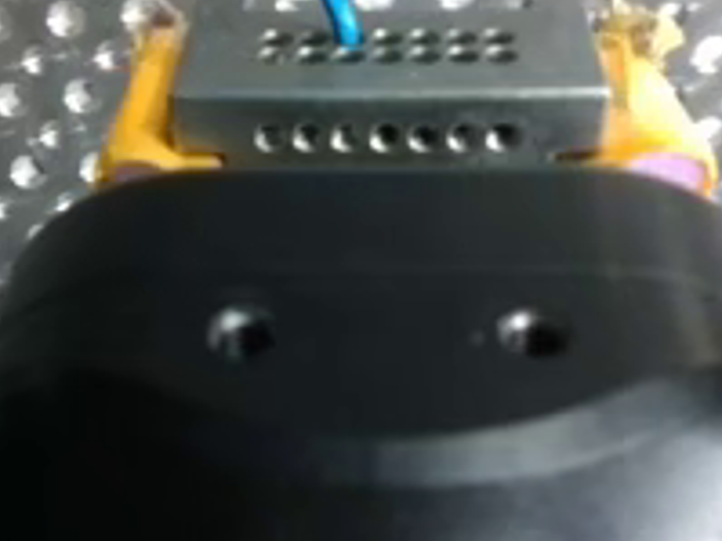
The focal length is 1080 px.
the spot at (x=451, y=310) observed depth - 0.074 metres
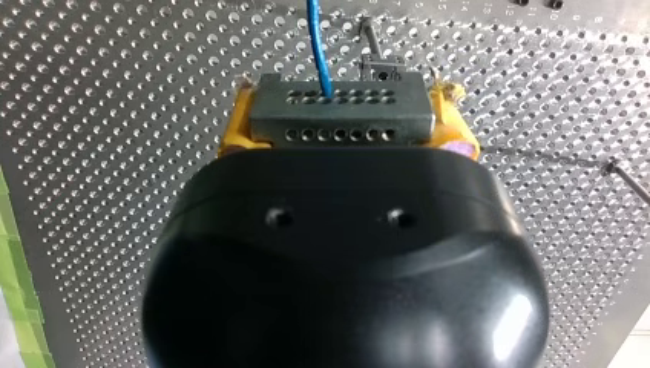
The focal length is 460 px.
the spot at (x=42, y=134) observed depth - 0.470 metres
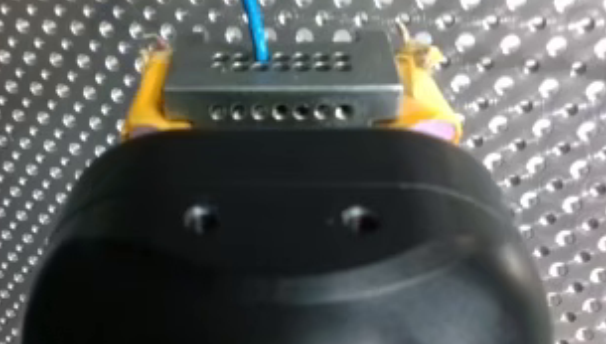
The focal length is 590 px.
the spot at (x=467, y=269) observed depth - 0.074 metres
